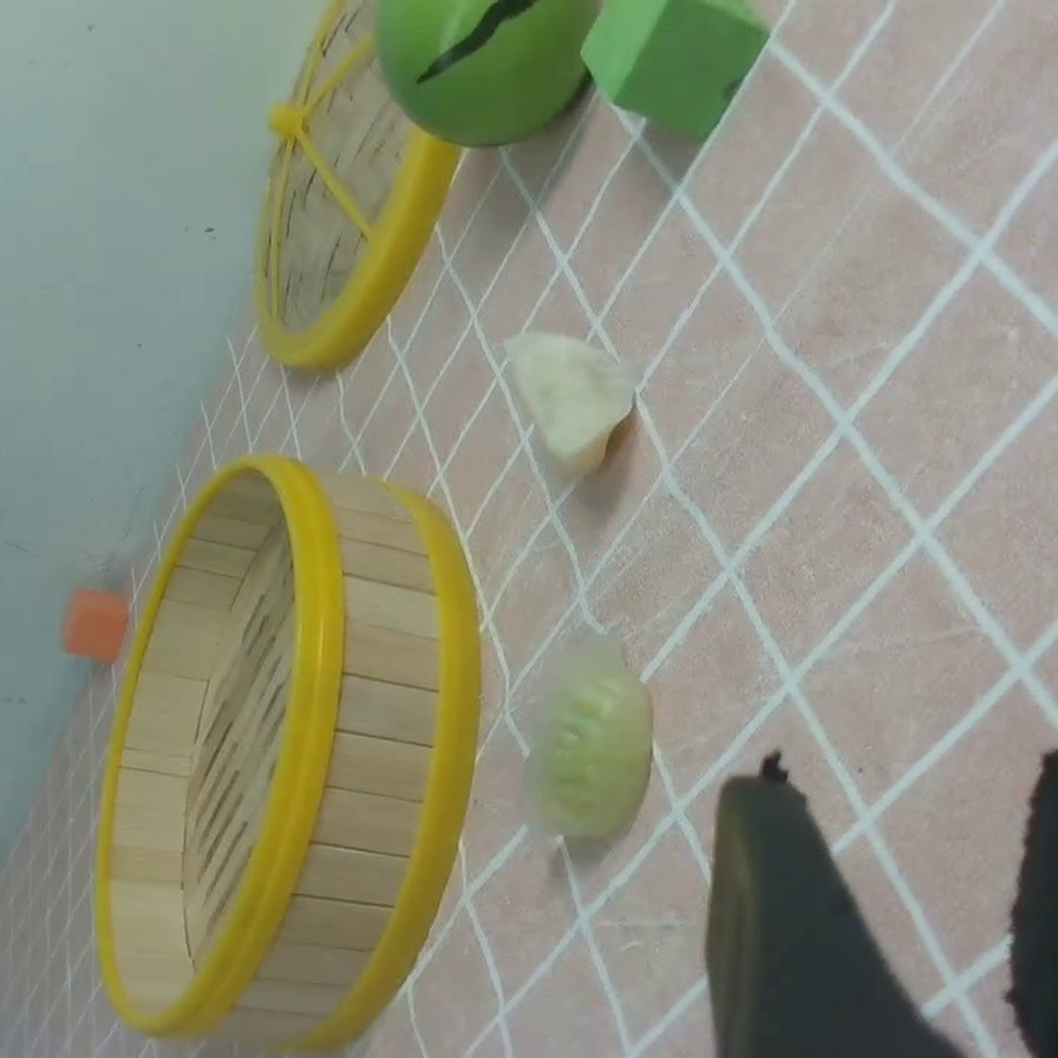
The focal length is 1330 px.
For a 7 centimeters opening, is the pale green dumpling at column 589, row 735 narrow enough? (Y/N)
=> Y
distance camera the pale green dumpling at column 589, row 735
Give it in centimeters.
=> I'd say 35.6 centimeters.
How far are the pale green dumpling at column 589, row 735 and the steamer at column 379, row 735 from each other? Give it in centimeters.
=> ~9.4 centimeters
